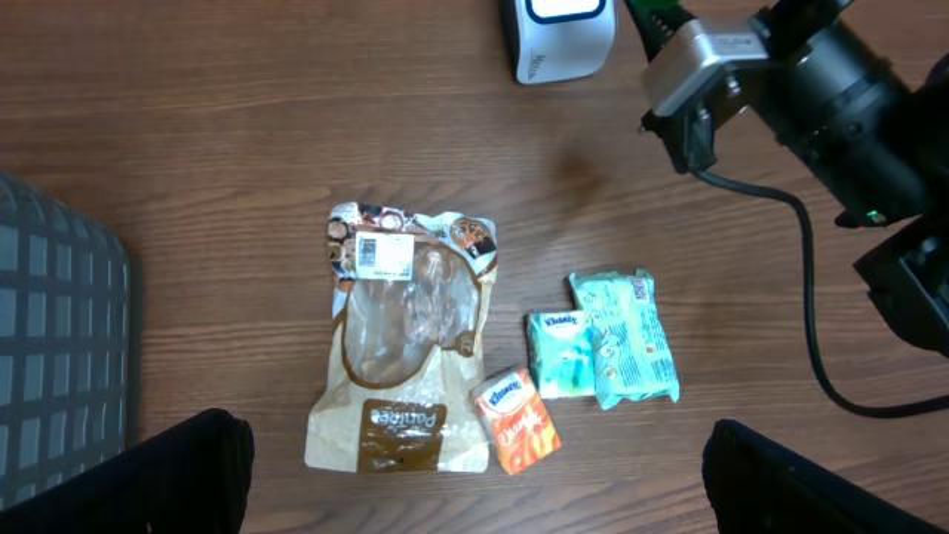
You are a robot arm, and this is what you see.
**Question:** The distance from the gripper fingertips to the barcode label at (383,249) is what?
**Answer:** approx. 32.8 cm

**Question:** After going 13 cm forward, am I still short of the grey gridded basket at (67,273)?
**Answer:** yep

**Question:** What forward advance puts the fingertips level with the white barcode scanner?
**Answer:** approx. 39.8 cm

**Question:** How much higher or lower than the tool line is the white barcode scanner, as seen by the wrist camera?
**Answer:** up: 7.5 cm

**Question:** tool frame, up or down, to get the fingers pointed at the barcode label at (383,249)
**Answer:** down

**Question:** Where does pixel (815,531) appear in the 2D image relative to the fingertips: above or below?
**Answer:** below

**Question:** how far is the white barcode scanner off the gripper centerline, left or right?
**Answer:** right: 7.1 cm

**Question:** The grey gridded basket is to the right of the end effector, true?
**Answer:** nope

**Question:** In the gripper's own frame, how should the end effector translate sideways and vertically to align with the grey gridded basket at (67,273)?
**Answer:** left: 26.6 cm, down: 6.7 cm

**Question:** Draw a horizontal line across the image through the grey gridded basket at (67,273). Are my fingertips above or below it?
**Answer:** below

